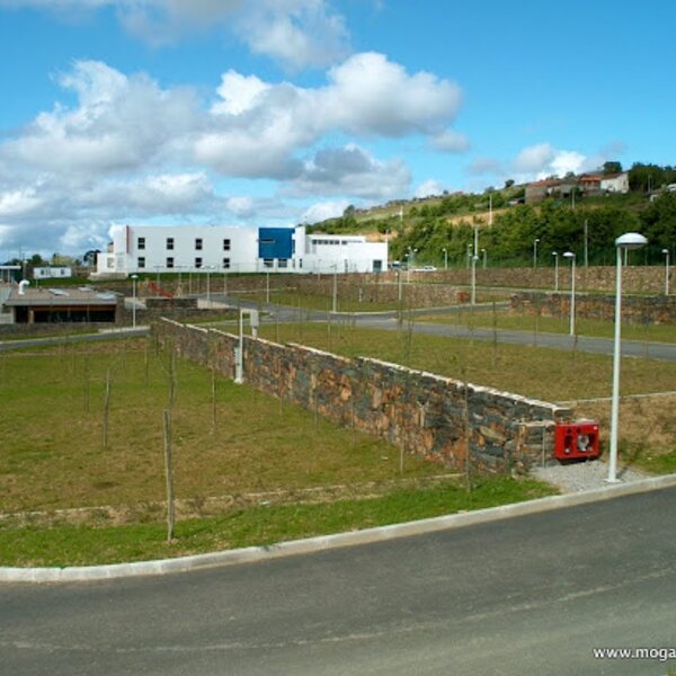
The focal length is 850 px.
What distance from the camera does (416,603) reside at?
282 inches

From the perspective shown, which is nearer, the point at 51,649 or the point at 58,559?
the point at 51,649

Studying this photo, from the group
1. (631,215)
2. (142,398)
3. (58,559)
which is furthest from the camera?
(631,215)

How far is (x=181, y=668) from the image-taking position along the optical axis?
6.05 m

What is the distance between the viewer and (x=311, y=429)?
1962cm

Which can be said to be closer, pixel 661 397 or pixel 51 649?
pixel 51 649

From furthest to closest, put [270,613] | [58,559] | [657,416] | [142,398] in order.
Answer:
1. [142,398]
2. [657,416]
3. [58,559]
4. [270,613]

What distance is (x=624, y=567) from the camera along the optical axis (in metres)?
7.86

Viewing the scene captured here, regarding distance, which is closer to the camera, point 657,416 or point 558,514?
point 558,514

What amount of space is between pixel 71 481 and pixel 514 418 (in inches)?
296

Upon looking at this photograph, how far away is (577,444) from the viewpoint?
12102 mm

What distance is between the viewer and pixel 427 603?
7.15 metres

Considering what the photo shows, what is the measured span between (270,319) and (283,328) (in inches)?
375

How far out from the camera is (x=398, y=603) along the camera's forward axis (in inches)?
283

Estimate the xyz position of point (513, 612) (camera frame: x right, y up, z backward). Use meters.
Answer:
(1.41, -2.21, -6.86)

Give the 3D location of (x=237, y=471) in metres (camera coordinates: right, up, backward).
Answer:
(-1.80, -2.38, -15.20)

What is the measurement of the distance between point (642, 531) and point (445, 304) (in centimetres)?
5187

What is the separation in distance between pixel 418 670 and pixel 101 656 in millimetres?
2355

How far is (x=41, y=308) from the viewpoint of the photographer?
185 feet

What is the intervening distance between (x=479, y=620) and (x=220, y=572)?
2.77 m

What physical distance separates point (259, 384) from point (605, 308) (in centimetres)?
2078

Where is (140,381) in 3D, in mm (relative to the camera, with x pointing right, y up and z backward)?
(-6941, -1523, -29906)

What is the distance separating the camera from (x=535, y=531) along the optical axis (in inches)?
361
